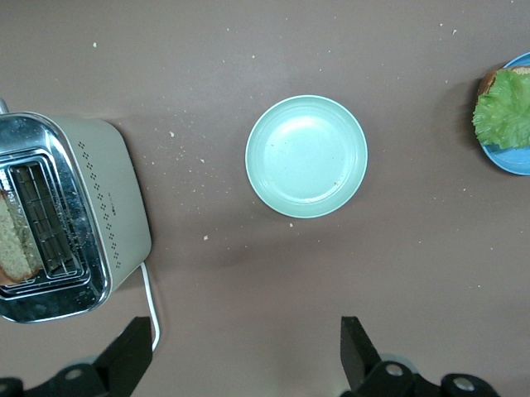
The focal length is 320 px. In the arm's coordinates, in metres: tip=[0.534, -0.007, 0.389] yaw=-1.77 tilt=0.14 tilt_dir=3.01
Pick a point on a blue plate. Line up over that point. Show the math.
Blue plate: at (306, 156)
Going straight down, the gripper lands at: (259, 189)
Offset right in the image ~ 0.081 m
Offset up in the image ~ 0.050 m
Image right, in the arm's axes = (cos(yaw), sin(yaw)) = (cos(-1.77), sin(-1.77)) = (-0.198, -0.980)
Image up, in the arm's axes = (-sin(yaw), cos(yaw)) = (0.980, -0.198)
Move = offset right * image right + offset up * image up = 0.081 * (-0.198, -0.980) + 0.050 * (0.980, -0.198) = (0.033, -0.089) m
New position = tip + move = (0.534, -0.007) + (0.033, -0.089) = (0.567, -0.096) m
Distance to move = sqrt(0.033**2 + (-0.089)**2) = 0.095 m
Lined up before moving (within 0.02 m)? 0.095 >= 0.02, so no
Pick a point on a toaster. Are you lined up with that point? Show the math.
Toaster: at (69, 184)
Going straight down, the gripper lands at: (259, 189)
Offset right in the image ~ -0.211 m
Offset up in the image ~ 0.040 m
Image right, in the arm's axes = (cos(yaw), sin(yaw)) = (cos(-1.77), sin(-1.77)) = (-0.198, -0.980)
Image up, in the arm's axes = (-sin(yaw), cos(yaw)) = (0.980, -0.198)
Move = offset right * image right + offset up * image up = -0.211 * (-0.198, -0.980) + 0.040 * (0.980, -0.198) = (0.081, 0.199) m
New position = tip + move = (0.534, -0.007) + (0.081, 0.199) = (0.615, 0.192) m
Distance to move = sqrt(0.081**2 + 0.199**2) = 0.215 m
Lined up (within 0.02 m)? 0.215 >= 0.02, so no
